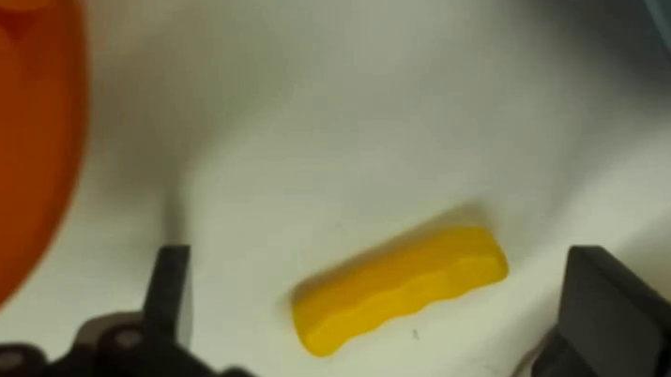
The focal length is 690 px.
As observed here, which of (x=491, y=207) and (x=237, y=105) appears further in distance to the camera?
(x=491, y=207)

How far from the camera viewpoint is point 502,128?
0.17 metres

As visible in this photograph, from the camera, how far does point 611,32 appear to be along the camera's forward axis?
0.16m

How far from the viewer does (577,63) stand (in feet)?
0.54

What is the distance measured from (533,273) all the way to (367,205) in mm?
52

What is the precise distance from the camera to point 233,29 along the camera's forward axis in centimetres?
14.3

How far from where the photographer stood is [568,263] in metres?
0.16

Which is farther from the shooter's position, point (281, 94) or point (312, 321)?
point (312, 321)

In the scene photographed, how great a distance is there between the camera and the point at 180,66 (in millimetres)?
144

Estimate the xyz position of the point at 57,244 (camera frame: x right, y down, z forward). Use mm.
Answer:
(-67, 13, 159)

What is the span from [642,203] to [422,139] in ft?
0.21

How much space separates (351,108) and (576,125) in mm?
55

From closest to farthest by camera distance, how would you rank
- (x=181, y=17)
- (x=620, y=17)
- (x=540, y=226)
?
(x=181, y=17)
(x=620, y=17)
(x=540, y=226)

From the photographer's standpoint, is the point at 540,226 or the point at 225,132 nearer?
the point at 225,132

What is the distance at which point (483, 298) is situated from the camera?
0.19 m

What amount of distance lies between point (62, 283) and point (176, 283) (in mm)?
48

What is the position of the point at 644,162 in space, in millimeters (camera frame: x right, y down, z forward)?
(75, -6, 182)

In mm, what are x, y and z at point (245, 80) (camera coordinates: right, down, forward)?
(-20, -24, 149)

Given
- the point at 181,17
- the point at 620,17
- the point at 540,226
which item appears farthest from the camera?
the point at 540,226

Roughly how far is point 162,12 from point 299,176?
0.05 m

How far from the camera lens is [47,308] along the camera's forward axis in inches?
6.54

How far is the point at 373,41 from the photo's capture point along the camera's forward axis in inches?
5.96
